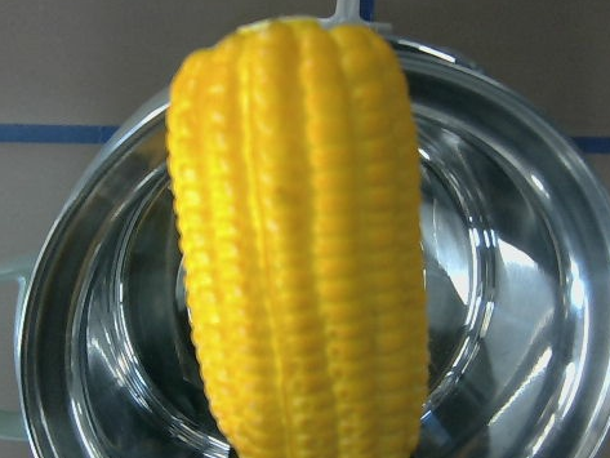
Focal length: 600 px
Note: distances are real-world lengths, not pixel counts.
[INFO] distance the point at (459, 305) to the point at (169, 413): 6.4 inches
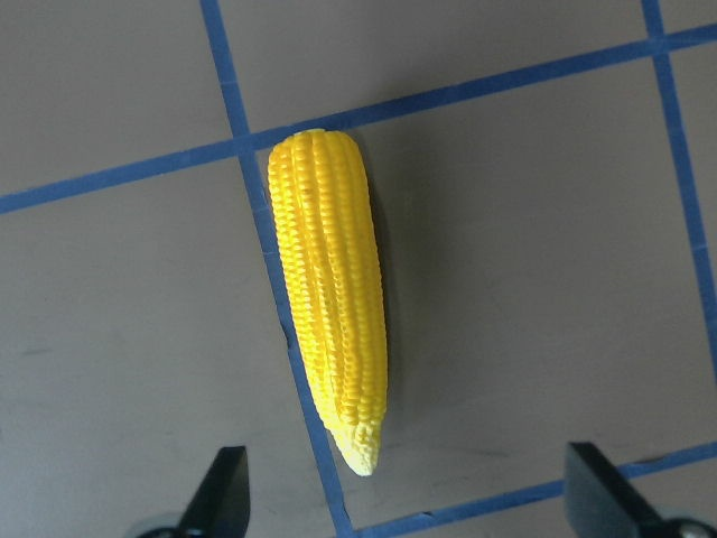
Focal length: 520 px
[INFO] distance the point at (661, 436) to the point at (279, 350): 9.2 inches
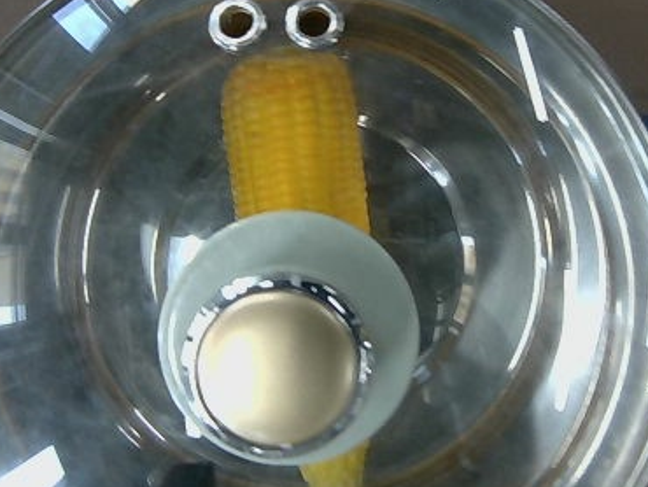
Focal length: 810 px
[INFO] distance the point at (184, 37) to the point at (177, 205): 3.1 inches
